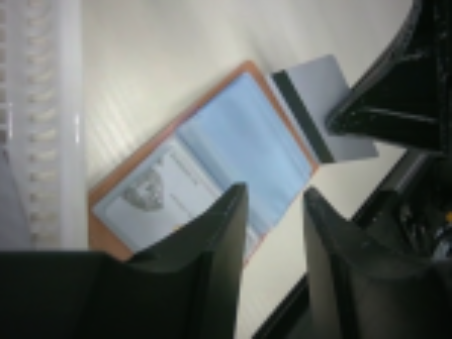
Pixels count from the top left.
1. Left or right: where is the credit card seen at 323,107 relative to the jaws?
right
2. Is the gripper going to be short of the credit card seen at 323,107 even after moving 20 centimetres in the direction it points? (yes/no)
no
